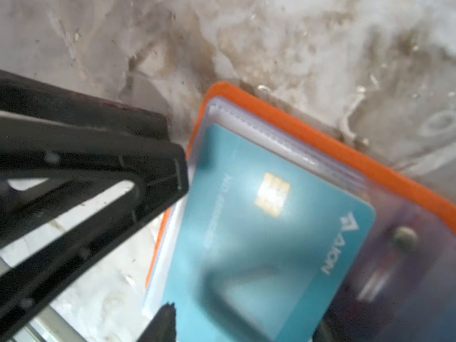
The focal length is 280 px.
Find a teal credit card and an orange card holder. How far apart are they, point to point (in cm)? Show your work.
Teal credit card: pixel (262, 257), depth ≈ 8.8 cm
Orange card holder: pixel (424, 199), depth ≈ 7.6 cm
Difference across the image ≈ 4.7 cm
Depth difference = 8.8 - 7.6 = 1.2 cm
Straight-line distance = √(difference across the image² + depth difference²) = √(4.7² + 1.2²) = 4.9 cm
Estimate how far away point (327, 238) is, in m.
0.077
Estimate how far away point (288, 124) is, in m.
0.088
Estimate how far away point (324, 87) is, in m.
0.084
